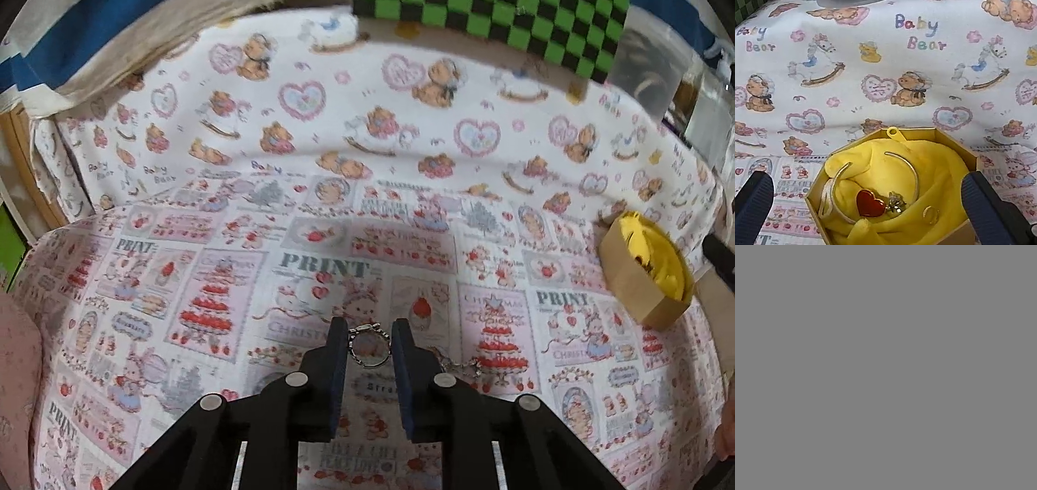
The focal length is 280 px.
the spot at pixel (x=745, y=234) range from camera:
7.8 cm
the red heart pendant at (x=870, y=203) range from camera:
20.1 cm
the spot at pixel (x=889, y=238) range from camera:
17.4 cm
the spot at pixel (x=757, y=115) range from camera:
23.8 cm
the spot at pixel (x=795, y=0) range from camera:
24.7 cm
